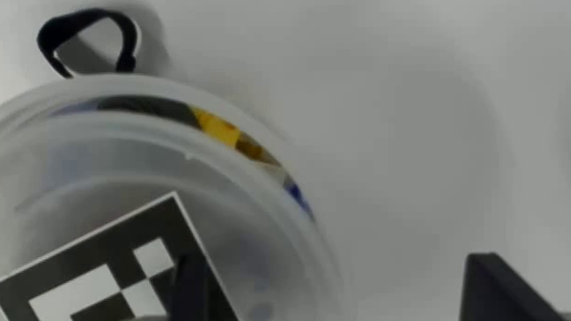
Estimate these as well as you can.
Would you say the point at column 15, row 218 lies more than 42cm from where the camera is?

no

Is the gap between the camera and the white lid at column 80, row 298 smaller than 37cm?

yes

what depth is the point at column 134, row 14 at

About 23cm.

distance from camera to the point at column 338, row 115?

Maybe 24cm.

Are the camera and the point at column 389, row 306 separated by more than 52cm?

no

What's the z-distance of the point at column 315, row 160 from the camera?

I'd say 24cm.

